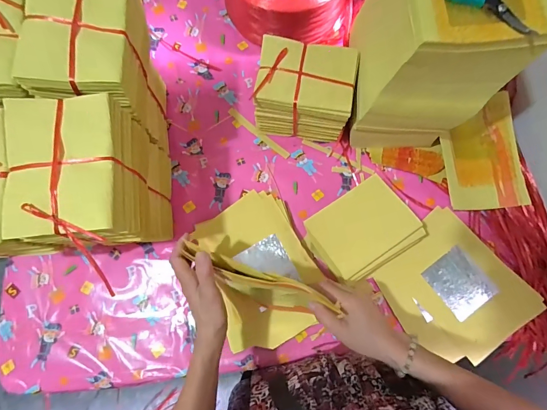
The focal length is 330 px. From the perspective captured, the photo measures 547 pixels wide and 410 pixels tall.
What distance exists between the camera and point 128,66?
0.427m

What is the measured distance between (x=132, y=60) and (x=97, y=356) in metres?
0.481

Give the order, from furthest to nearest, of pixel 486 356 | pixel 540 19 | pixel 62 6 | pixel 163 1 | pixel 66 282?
pixel 163 1
pixel 66 282
pixel 486 356
pixel 62 6
pixel 540 19

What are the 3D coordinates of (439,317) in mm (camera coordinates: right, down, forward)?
(296, 201, 576)

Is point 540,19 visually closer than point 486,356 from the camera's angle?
Yes

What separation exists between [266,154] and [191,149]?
0.151 meters

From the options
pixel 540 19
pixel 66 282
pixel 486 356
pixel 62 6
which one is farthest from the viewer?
pixel 66 282

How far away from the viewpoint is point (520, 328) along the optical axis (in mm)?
560

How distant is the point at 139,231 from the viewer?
450 mm

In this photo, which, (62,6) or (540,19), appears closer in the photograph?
(540,19)

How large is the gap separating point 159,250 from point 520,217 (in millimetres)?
671

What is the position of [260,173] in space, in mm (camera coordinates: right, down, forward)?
(-26, -62, 652)

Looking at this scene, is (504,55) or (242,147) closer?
(504,55)

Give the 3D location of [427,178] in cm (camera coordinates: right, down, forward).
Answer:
(30.4, -5.3, 63.5)

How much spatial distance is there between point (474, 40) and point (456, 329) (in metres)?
0.460

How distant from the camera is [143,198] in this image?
1.552 ft

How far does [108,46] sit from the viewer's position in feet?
1.330

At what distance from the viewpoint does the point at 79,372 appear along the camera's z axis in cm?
57.0

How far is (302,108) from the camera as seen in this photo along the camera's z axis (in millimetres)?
551

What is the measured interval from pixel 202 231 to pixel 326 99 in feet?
1.030

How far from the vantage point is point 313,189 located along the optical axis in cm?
64.4

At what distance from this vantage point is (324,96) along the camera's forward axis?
531 millimetres

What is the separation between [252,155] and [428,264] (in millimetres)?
396
